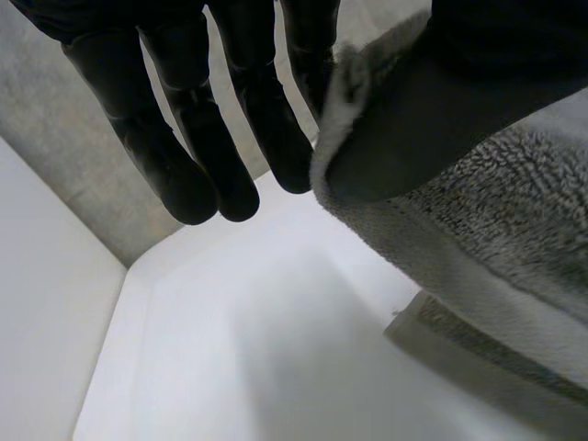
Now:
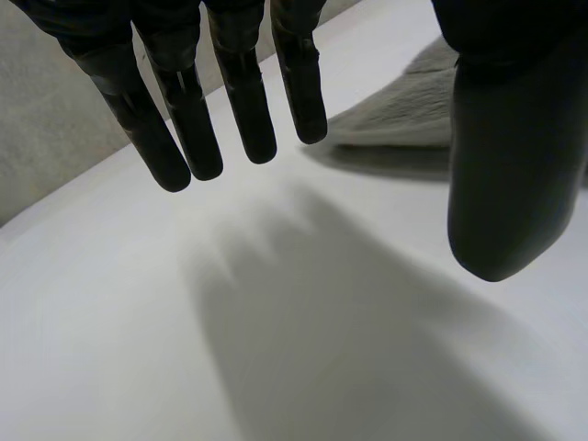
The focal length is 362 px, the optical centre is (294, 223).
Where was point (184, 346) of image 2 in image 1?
out of view
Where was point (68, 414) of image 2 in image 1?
out of view
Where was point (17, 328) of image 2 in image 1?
[203, 392]
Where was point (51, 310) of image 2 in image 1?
[241, 377]
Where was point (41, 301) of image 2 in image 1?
[222, 363]
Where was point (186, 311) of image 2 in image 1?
[459, 420]
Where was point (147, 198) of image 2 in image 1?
[310, 252]
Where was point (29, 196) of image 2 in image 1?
[157, 233]
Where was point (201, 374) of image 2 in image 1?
out of view
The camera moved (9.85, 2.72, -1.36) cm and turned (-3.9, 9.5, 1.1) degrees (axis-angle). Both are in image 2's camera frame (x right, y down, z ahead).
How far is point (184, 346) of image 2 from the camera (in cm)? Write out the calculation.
In image 1: out of view, so can't triangulate
Estimated depth ≈ 16.1 cm
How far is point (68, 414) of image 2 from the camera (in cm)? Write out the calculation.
In image 1: out of view, so can't triangulate
Estimated depth ≈ 16.4 cm
